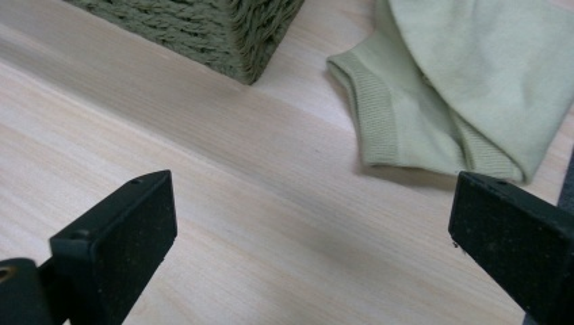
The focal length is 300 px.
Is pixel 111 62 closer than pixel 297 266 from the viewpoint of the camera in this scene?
No

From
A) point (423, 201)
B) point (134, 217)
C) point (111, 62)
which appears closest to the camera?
point (134, 217)

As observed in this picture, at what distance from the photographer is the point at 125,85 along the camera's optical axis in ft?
0.561

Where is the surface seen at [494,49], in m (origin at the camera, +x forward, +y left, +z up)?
(0.168, -0.120, 0.065)

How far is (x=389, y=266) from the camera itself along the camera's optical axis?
144 millimetres

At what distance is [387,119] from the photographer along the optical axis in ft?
0.528

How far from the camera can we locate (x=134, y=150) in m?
0.161

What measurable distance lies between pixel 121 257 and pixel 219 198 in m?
0.090

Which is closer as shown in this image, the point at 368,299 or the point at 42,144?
the point at 368,299

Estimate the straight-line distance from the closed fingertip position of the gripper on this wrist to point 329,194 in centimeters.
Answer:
4.4

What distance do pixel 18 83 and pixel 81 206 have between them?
0.089 metres

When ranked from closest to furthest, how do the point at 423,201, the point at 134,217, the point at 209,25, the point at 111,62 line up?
the point at 134,217, the point at 209,25, the point at 423,201, the point at 111,62

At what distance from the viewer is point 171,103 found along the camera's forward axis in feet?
0.549

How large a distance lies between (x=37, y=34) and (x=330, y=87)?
0.184 metres

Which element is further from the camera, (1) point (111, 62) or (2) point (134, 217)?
(1) point (111, 62)

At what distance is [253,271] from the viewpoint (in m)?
0.145

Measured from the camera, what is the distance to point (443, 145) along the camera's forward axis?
0.514 feet

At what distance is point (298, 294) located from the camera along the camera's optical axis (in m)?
0.142

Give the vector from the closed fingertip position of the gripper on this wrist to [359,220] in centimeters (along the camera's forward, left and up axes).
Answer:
(3.7, -2.8, -2.3)

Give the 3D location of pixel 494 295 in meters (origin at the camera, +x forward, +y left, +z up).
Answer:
(0.139, -0.099, -0.064)

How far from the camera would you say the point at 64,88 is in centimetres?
17.2

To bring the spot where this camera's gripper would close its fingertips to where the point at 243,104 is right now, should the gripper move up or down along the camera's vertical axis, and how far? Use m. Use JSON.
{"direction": "up", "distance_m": 0.039}

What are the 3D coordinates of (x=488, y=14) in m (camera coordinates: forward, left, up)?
(0.174, -0.120, 0.088)

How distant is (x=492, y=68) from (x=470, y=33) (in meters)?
0.025

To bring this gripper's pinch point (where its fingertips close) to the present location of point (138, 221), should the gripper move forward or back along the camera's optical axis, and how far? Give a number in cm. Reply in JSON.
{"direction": "back", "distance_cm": 4.2}

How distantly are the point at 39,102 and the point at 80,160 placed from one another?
47 mm

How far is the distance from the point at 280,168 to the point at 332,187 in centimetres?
2.9
